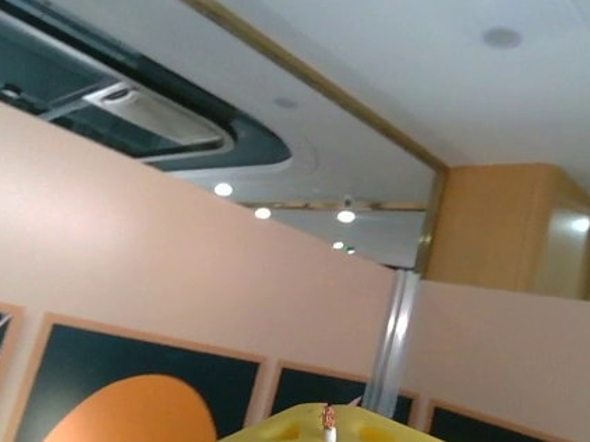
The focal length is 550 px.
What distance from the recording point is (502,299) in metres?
0.87

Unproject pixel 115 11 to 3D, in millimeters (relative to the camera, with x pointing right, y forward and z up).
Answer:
(-858, 2676, 999)

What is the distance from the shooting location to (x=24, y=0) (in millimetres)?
2903

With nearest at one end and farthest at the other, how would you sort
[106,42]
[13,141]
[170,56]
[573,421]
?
1. [13,141]
2. [573,421]
3. [170,56]
4. [106,42]

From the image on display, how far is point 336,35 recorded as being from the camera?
2348 mm

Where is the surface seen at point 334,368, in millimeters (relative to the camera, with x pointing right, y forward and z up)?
(65, 912, -246)

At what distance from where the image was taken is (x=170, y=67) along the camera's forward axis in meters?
3.10

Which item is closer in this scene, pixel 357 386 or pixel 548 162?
pixel 357 386

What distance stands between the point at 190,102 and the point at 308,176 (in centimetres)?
107.1

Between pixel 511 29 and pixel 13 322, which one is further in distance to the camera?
pixel 511 29

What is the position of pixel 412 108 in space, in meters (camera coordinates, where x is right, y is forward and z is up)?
(0.602, 2.820, 0.577)

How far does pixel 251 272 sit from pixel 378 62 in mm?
1905

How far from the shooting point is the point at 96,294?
2.112 feet

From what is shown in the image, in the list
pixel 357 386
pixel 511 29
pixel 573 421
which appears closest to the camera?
pixel 573 421

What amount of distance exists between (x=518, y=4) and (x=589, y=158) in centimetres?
131.5

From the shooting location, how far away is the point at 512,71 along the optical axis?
7.364 ft

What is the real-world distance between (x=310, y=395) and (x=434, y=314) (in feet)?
0.85

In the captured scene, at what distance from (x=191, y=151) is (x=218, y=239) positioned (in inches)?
154.03

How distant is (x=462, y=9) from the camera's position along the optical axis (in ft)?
6.40

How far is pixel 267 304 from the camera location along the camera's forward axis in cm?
81.3

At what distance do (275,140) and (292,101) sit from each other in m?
0.73

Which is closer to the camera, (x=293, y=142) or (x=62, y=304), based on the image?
(x=62, y=304)

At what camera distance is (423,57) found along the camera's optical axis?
233.5 cm
